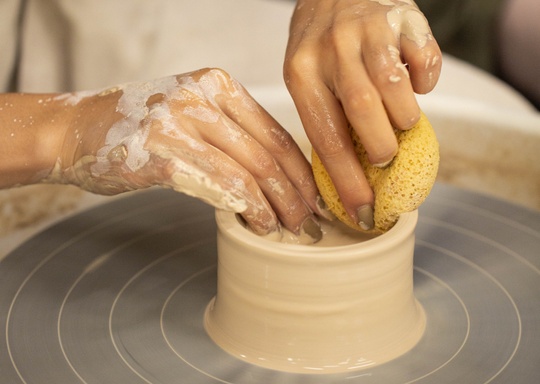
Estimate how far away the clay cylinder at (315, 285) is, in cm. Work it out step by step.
Edges: (204, 311), (424, 311)
Real size ≈ 10.4 cm
Size in the image = 424 − 204 = 220 px
Focal length ≈ 1280 px
Depth = focal length × real size / size in the image = 1280 × 10.4 / 220 = 60.5 cm
